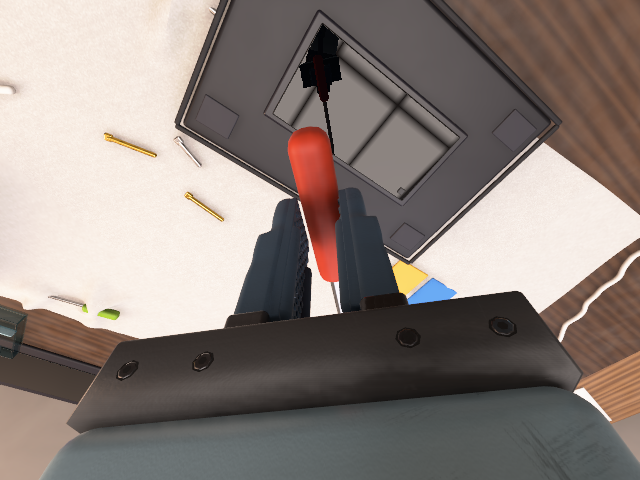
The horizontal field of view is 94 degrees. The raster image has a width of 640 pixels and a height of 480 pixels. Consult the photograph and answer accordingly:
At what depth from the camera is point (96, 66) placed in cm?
42.0

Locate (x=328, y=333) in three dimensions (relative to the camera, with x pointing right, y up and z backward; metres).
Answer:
(0.002, -0.020, -0.064)

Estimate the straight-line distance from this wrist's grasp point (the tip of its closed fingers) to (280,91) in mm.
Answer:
309

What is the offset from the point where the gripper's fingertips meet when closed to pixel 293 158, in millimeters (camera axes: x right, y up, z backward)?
(-13, 25, 17)

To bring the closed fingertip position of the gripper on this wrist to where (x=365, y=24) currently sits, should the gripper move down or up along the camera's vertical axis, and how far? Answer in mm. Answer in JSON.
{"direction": "up", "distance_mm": 248}

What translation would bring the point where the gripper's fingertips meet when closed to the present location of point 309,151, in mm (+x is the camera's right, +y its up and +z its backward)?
(-6, 28, 21)

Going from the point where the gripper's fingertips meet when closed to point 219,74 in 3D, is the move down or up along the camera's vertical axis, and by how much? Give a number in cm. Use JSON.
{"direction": "up", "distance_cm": 20.4}

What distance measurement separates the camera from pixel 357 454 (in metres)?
0.044

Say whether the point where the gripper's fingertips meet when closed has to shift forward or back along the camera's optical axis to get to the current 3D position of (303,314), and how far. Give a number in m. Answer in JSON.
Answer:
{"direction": "back", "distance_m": 0.040}

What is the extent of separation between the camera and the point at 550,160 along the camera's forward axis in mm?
495

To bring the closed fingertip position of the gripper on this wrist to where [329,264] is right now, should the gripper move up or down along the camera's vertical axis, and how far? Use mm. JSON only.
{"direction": "down", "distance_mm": 25}

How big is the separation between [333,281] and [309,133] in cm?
8.5

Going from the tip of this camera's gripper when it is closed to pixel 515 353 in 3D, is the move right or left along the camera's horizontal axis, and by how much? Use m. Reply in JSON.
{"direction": "right", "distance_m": 0.033}

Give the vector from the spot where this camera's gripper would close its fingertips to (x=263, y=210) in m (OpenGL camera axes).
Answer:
(-0.105, 0.042, -0.396)

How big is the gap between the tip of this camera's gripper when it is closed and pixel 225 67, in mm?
338

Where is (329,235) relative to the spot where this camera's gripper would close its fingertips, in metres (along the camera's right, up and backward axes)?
(0.004, -0.009, -0.004)

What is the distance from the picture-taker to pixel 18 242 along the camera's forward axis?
0.590 m

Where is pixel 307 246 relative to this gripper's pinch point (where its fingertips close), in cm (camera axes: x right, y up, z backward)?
(-0.8, -1.5, -0.2)

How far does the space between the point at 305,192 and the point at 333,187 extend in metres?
0.014
